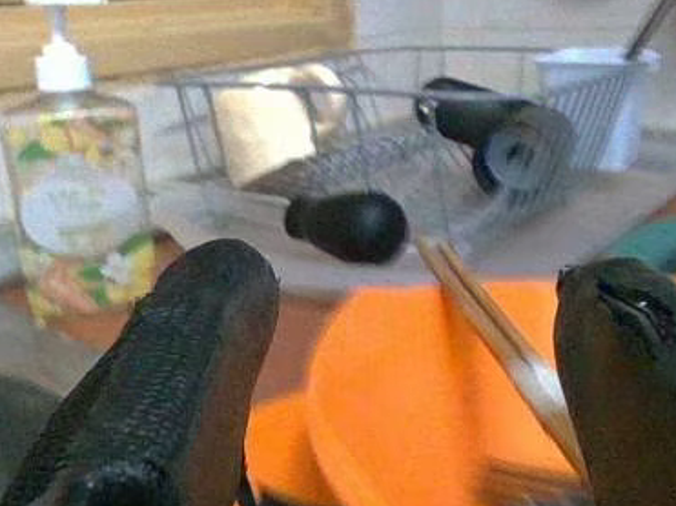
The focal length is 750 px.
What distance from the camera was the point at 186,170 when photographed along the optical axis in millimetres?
600

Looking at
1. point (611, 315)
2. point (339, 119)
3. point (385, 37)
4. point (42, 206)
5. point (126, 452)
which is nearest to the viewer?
point (126, 452)

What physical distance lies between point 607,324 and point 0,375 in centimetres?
34.8

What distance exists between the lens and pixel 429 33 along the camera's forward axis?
850 mm

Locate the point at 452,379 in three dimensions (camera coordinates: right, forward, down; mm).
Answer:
(40, 259, 44)

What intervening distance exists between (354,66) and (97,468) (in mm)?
718

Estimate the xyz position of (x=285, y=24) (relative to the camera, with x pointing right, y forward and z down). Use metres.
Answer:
(-0.049, 0.687, -0.214)

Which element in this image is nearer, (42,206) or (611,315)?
(611,315)

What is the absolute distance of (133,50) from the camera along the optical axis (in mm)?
564

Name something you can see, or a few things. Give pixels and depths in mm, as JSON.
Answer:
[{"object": "orange bowl", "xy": [492, 425], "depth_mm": 261}]

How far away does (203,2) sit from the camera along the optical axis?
2.154 feet

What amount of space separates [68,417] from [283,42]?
657 mm

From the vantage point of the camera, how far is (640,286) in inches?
3.36

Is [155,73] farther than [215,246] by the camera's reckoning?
Yes

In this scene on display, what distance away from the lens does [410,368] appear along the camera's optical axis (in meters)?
0.248

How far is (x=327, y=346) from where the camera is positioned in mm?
232

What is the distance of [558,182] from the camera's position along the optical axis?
578 millimetres
